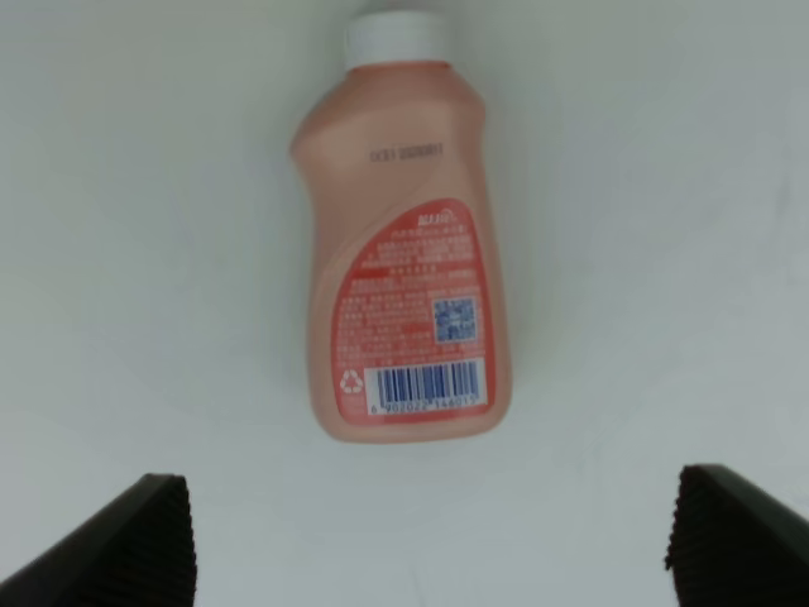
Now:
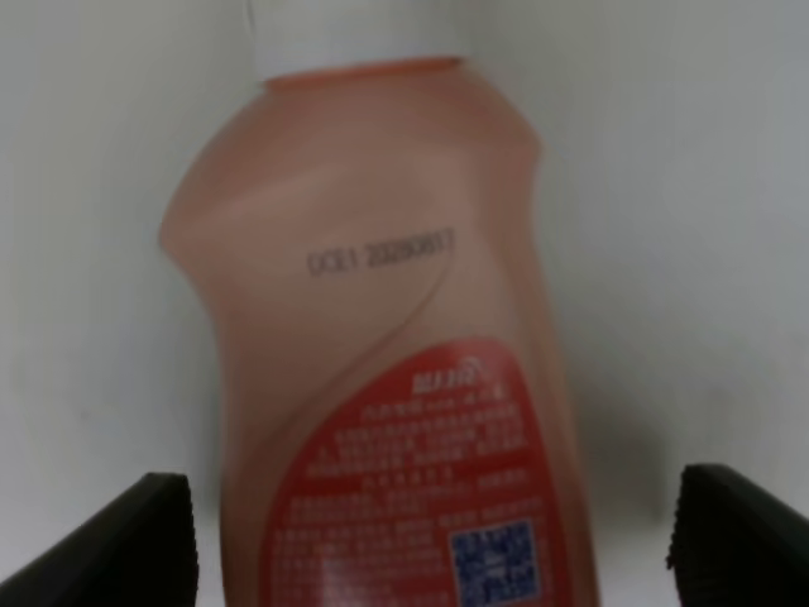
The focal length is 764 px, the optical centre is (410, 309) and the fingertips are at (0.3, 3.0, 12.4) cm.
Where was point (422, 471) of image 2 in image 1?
[420, 266]
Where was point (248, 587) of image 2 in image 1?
[324, 332]
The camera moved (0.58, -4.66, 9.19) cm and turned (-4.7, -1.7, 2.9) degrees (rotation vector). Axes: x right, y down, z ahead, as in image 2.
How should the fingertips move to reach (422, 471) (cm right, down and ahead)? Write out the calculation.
Same point in image 1: (420, 266)
Lens distortion: small
Without the rotation = (420, 266) rotated by (4.7, 1.7, -2.9) degrees = (439, 202)
Shift in y = 202 - 471 = -269 px
Pixels from centre = 202 - 309 = -107 px
Depth = (focal length * move down - pixels from centre * move ahead) / shift = (764 * (-4.66) - (-107) * 9.19) / (-269) = (-3560.24 - (-983.33)) / (-269) = -2576.91 / (-269) = 9.6 cm
Right of the camera = (x - centre x) * depth / focal length = (422 - 410) * 9.6 / 764 = 0.2 cm
Down from the camera = (y - centre y) * depth / focal length = (471 - 309) * 9.6 / 764 = 2.0 cm
From the fingertips = (right, down, depth) - fingertips = (0.2, 2.0, 9.6) - (0.3, 3.0, 12.4) = (-0.1, -1.0, -2.8) cm
Between the fingers? no
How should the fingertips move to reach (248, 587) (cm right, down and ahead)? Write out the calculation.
Same point in image 1: (324, 332)
Lens distortion: small
Without the rotation = (324, 332) rotated by (4.7, 1.7, -2.9) degrees = (347, 273)
Shift in y = 273 - 587 = -314 px
Pixels from centre = 273 - 309 = -36 px
Depth = (focal length * move down - pixels from centre * move ahead) / shift = (764 * (-4.66) - (-36) * 9.19) / (-314) = (-3560.24 - (-330.84)) / (-314) = -3229.4 / (-314) = 10.3 cm
Right of the camera = (x - centre x) * depth / focal length = (248 - 410) * 10.3 / 764 = -2.2 cm
Down from the camera = (y - centre y) * depth / focal length = (587 - 309) * 10.3 / 764 = 3.7 cm
From the fingertips = (right, down, depth) - fingertips = (-2.2, 3.7, 10.3) - (0.3, 3.0, 12.4) = (-2.5, 0.7, -2.1) cm
Between the fingers? maybe
